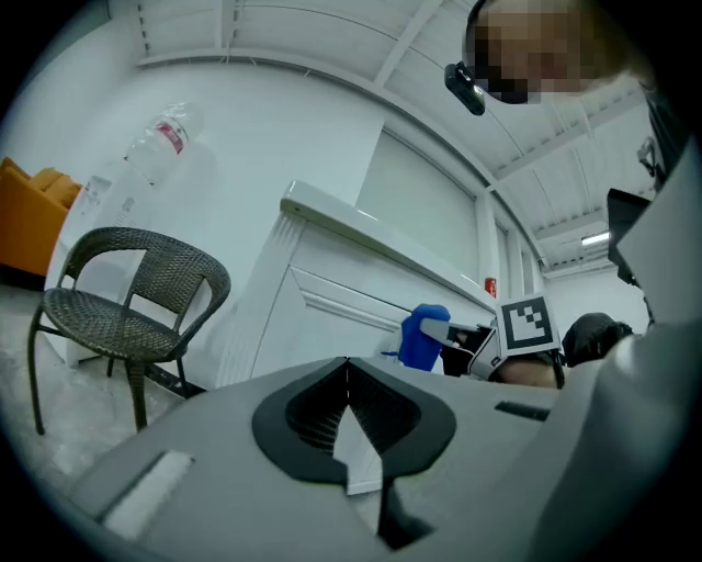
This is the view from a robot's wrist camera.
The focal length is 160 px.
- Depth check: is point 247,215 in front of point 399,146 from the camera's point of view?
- yes
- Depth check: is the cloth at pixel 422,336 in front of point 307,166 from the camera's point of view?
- yes
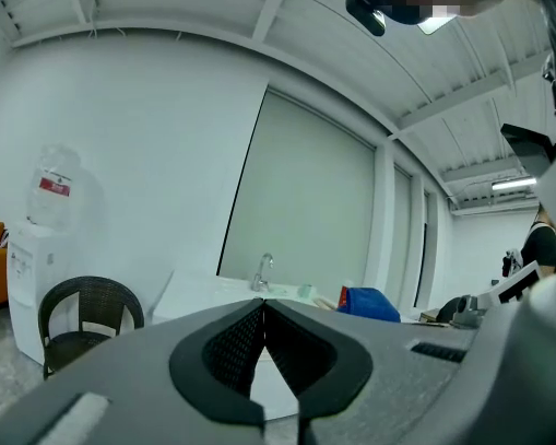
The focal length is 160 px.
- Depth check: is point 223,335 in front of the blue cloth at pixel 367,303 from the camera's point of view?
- yes
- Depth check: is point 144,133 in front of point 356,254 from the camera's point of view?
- yes
